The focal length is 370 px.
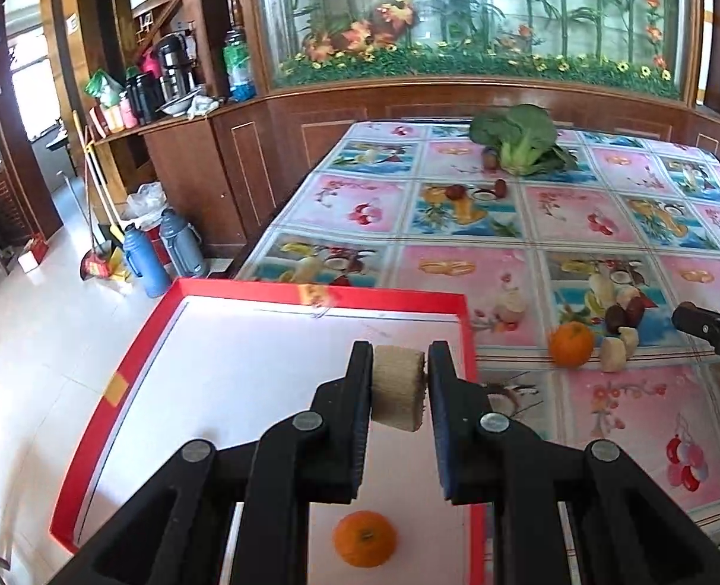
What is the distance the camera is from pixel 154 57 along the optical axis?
4.219 feet

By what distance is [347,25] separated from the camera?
1.084 meters

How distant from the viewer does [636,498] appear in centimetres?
4.8

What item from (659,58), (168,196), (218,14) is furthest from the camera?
(168,196)

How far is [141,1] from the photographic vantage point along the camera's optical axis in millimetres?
1313

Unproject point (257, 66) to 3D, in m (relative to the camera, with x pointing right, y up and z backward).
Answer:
(-0.429, 0.872, -1.199)

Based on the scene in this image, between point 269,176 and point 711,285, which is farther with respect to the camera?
point 269,176

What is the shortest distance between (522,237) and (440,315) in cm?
14.9

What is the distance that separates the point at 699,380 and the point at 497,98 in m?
1.201

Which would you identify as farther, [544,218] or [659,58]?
[659,58]

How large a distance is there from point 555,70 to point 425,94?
506 mm

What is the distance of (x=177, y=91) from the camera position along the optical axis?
53.41 inches

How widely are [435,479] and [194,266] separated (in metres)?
1.599

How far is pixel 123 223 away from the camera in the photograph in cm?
159.1

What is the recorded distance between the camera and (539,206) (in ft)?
1.309

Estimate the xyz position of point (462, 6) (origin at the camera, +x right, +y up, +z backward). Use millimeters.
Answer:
(342, 1015, -968)

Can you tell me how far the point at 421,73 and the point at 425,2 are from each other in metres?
0.284

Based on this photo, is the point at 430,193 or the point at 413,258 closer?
the point at 413,258

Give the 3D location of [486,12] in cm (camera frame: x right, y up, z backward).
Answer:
(43.0, 99.9, -96.4)

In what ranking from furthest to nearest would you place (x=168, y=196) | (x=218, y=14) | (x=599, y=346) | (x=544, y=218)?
(x=168, y=196), (x=218, y=14), (x=544, y=218), (x=599, y=346)

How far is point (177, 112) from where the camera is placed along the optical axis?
1.221m

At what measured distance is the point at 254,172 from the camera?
1.458 meters

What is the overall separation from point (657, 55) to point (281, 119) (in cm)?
157.9
